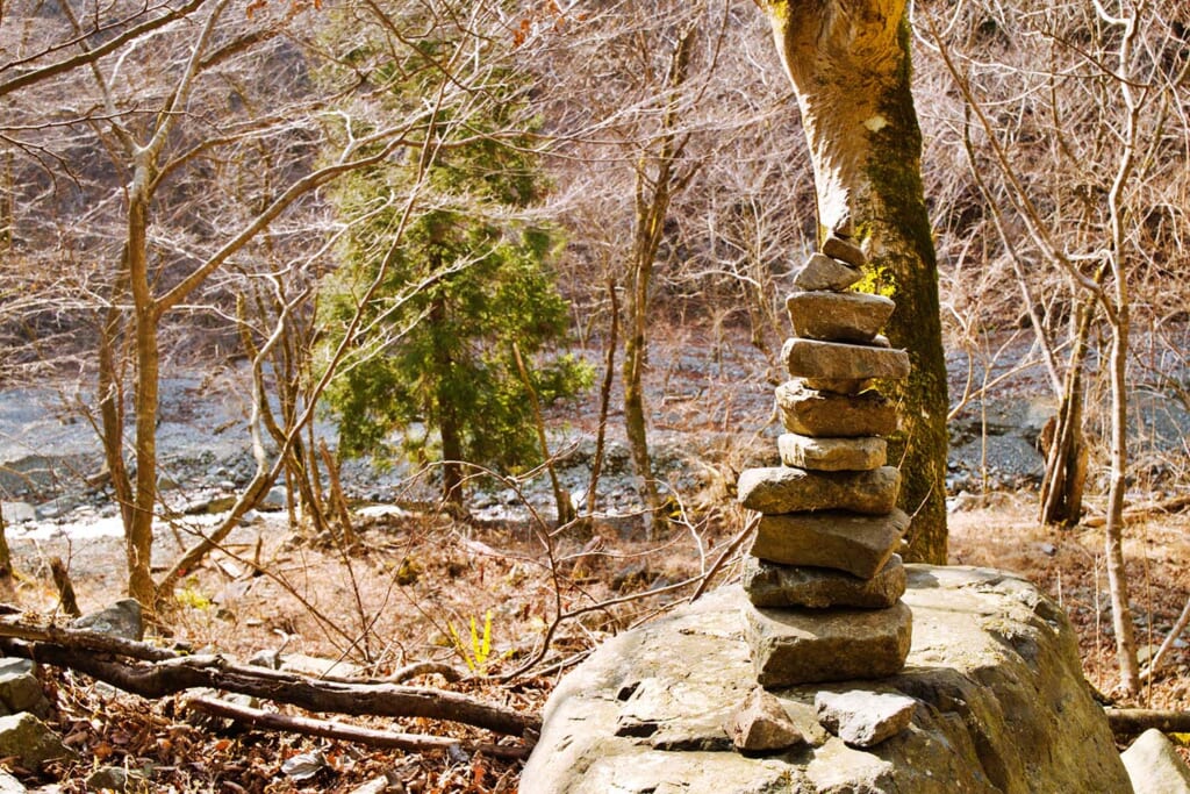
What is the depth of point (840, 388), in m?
2.725
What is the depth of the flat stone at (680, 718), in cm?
244.7
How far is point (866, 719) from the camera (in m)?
2.289
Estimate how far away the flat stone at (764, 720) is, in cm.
223.8
